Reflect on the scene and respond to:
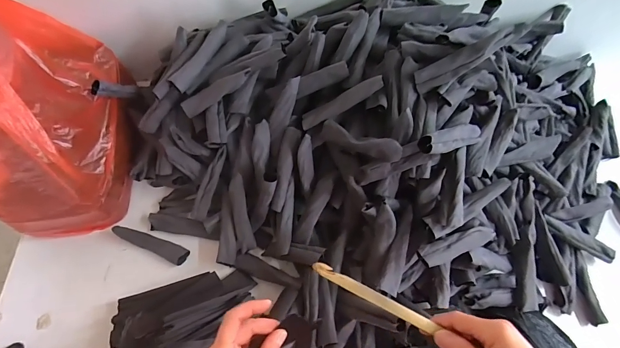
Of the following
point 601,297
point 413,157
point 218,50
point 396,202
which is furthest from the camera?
point 601,297

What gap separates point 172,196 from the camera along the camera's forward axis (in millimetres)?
686

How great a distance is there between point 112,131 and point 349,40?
485 mm

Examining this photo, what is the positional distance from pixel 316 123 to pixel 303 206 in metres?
0.164

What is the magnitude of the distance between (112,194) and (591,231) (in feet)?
3.136

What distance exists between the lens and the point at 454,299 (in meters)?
0.586

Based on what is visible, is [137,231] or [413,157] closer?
[413,157]

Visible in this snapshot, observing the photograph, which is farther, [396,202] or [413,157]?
[396,202]

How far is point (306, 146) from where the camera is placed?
565mm

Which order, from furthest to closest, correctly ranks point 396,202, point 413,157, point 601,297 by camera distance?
1. point 601,297
2. point 396,202
3. point 413,157

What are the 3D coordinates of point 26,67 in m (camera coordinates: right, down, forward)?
(-0.509, -0.192, 0.590)

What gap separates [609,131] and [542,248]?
0.375 metres

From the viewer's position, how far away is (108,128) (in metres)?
0.637

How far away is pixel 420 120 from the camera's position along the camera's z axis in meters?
0.502

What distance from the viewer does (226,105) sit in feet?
2.004

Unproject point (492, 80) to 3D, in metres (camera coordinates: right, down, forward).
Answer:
(0.286, -0.147, 0.515)

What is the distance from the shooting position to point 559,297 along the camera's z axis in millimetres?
609

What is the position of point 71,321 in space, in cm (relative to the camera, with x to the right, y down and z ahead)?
(-43.2, 26.7, 59.4)

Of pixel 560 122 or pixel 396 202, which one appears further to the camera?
pixel 560 122

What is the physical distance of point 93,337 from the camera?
58.1 centimetres

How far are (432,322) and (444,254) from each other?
0.145 m

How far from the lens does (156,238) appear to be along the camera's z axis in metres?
0.656

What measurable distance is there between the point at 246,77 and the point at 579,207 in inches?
27.70
